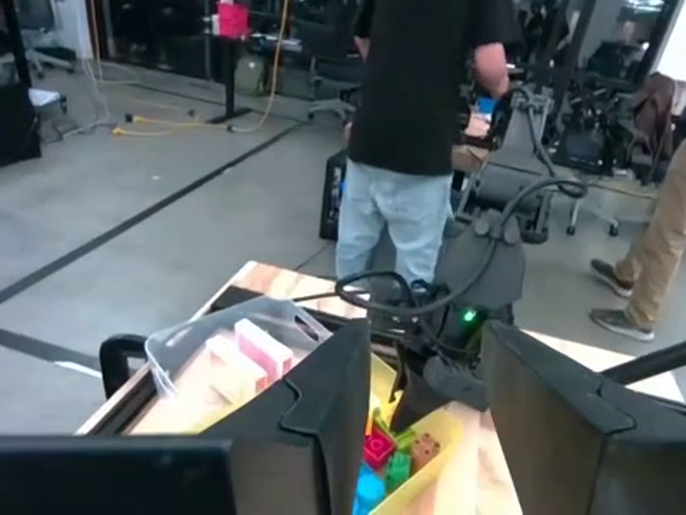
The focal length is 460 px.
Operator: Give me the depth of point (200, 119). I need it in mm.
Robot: 4625 millimetres
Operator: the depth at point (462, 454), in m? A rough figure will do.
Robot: 0.56 metres
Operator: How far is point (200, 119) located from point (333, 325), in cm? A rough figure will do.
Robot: 436 centimetres
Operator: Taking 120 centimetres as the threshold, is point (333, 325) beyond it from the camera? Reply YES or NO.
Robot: NO
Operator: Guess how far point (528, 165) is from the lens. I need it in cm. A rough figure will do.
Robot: 45 centimetres
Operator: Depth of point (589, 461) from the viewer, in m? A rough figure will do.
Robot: 0.06 metres
